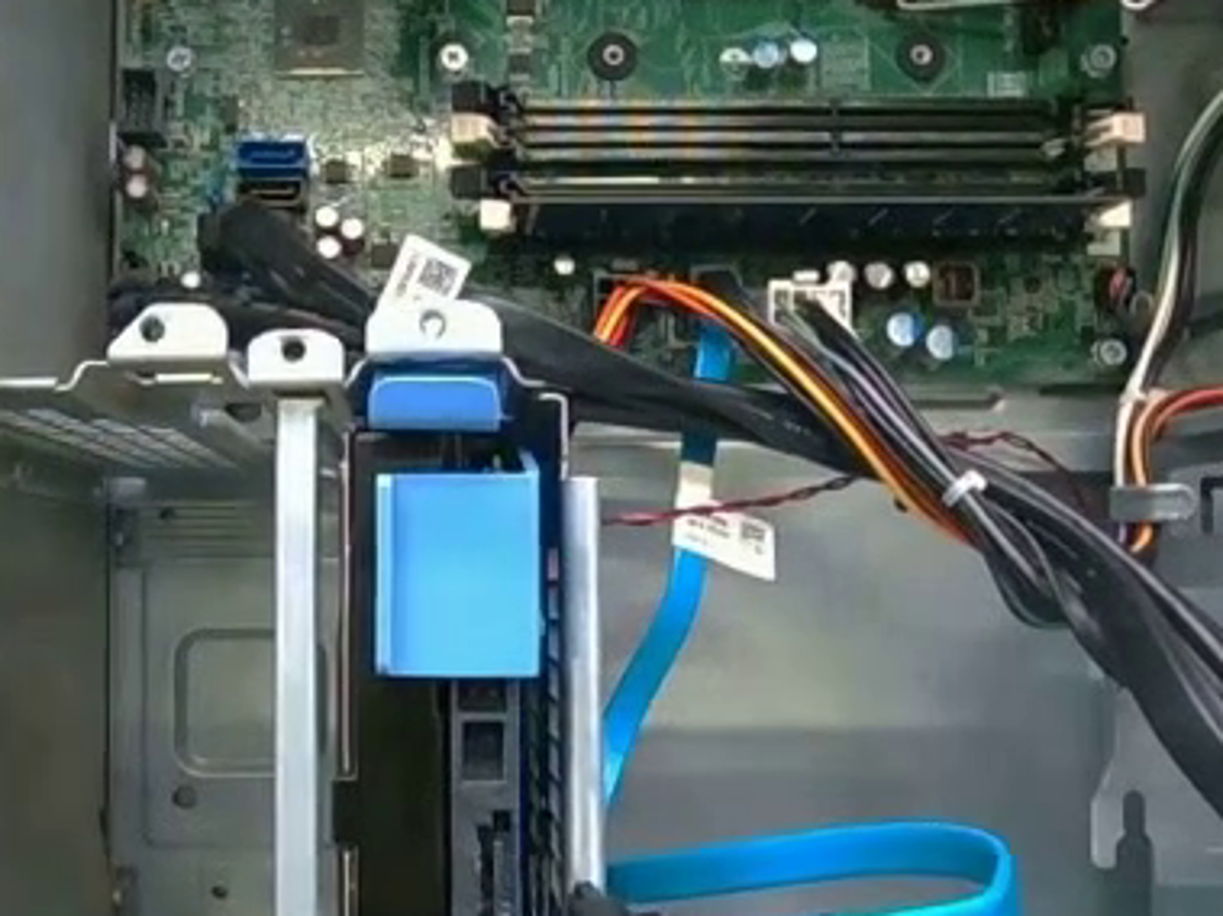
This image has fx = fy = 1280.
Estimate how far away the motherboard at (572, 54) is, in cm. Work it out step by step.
Physical size ≈ 24.1 cm
Edge pixels: (124, 54), (1121, 54)
Apparent size = 1121 - 124 = 997 px
Distance from the camera = focal length * physical size / apparent size = 1280 * 24.1 / 997 = 30.9 cm
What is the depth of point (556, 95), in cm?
30.9
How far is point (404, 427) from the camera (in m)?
0.165
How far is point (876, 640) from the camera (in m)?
0.322
